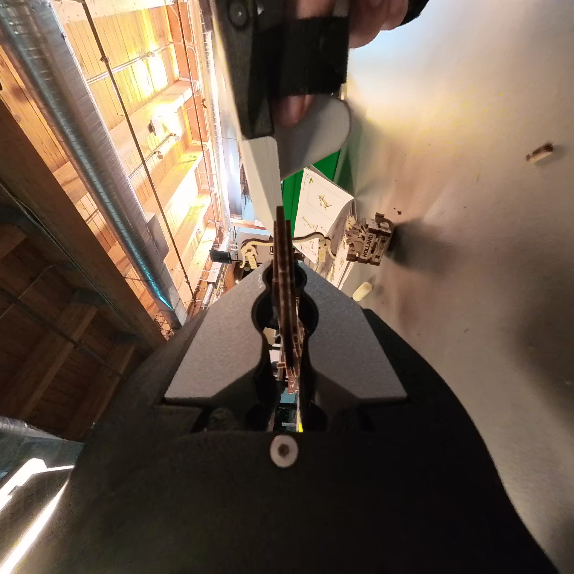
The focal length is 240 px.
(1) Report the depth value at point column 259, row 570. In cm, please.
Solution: 3.7 cm
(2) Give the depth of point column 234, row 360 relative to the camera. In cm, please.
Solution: 7.4 cm
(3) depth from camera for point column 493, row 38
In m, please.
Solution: 0.107 m
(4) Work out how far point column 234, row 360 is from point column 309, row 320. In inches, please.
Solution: 1.6 in
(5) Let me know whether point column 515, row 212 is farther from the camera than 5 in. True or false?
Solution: false
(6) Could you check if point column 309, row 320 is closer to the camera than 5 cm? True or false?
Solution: false
